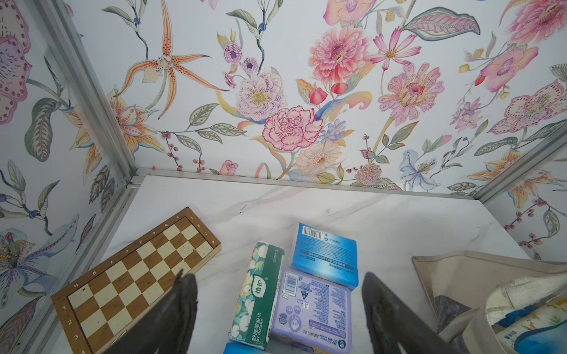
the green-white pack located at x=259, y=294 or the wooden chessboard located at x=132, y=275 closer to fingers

green-white pack

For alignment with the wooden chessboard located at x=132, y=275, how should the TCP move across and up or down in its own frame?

10.3 inches left, 8.8 inches down

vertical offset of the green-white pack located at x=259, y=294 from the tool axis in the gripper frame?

8.3 inches down

